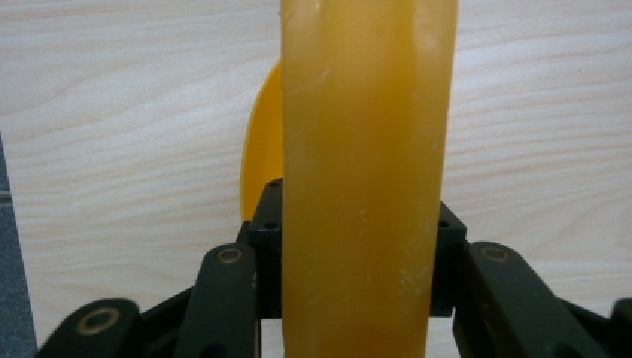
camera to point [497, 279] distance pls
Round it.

Maybe 6 cm.

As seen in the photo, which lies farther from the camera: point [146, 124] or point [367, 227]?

Probably point [146, 124].

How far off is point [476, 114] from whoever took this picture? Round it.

Depth: 18 cm.

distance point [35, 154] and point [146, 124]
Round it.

6 cm

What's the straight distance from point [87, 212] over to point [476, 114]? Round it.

Best guess: 22 cm.

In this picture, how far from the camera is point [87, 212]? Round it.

It's roughly 18 cm from the lens.

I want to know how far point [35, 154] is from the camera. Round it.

Somewhere near 17 cm.

